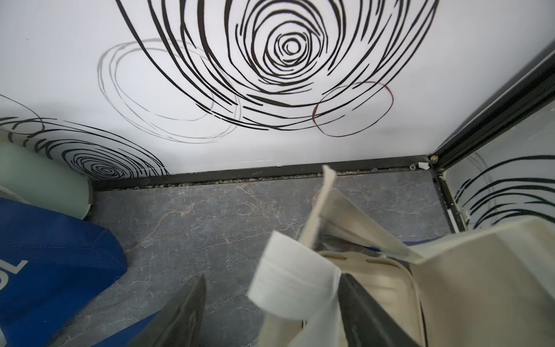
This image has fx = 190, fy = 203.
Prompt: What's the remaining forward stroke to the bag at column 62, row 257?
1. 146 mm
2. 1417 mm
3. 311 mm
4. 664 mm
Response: 1

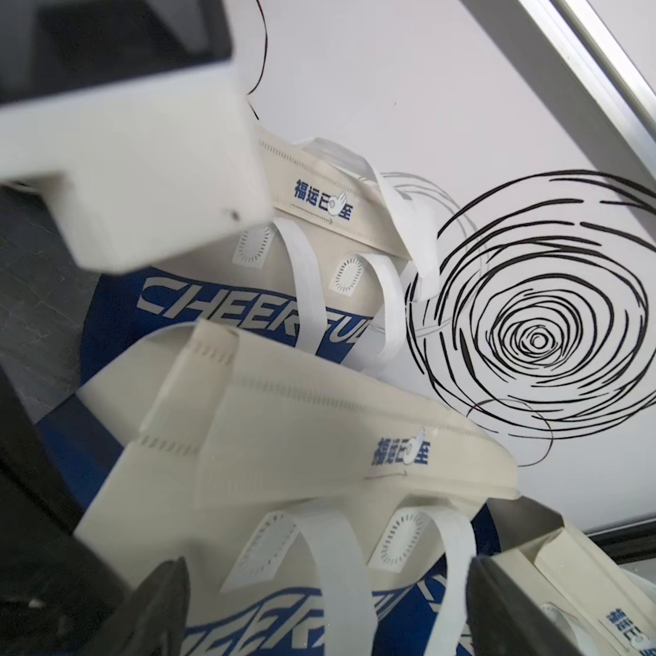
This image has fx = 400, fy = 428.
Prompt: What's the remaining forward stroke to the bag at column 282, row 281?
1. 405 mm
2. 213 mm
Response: 2

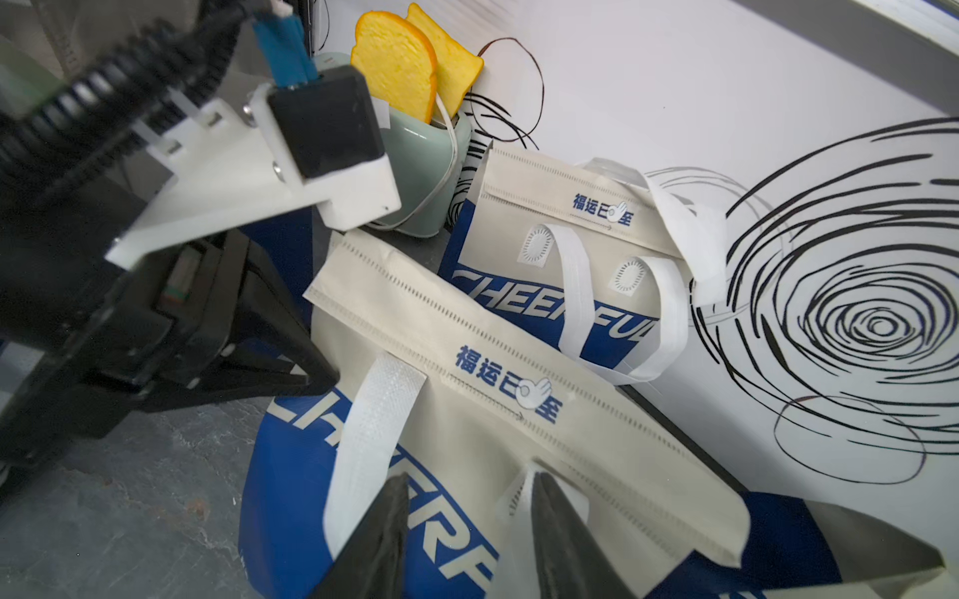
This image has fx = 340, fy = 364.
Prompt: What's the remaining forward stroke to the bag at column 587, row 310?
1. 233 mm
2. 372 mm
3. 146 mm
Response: 3

